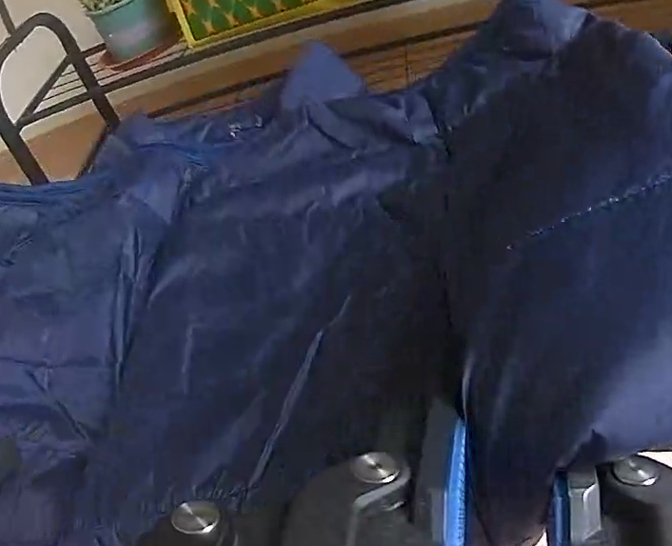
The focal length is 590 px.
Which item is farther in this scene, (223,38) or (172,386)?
(223,38)

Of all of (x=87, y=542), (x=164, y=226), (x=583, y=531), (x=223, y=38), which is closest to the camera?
(x=583, y=531)

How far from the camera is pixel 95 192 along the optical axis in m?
0.39

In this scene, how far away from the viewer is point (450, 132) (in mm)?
303

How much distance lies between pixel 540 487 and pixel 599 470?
11mm

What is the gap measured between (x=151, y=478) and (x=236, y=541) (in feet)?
0.68

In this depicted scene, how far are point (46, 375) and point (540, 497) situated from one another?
315mm

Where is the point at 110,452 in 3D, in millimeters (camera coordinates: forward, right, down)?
(275, -118, 91)

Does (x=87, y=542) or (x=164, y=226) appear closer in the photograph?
(x=87, y=542)

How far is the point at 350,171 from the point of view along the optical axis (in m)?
0.32

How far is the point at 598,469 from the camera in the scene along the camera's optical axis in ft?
0.25

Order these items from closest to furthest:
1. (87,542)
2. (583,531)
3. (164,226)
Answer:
(583,531) → (87,542) → (164,226)

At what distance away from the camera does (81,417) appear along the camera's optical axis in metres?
0.29

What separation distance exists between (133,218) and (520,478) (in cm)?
31.4

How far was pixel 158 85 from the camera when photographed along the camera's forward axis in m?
1.29

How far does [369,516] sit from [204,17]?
891 millimetres

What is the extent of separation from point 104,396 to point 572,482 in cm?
27.7

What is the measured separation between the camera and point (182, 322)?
0.30m

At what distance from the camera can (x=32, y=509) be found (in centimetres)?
27.4

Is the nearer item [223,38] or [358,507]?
[358,507]

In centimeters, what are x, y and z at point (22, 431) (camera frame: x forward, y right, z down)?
(30.8, -19.3, 9.6)

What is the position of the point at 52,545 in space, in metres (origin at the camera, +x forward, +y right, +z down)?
(0.258, -0.156, 0.141)

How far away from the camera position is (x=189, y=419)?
0.27m
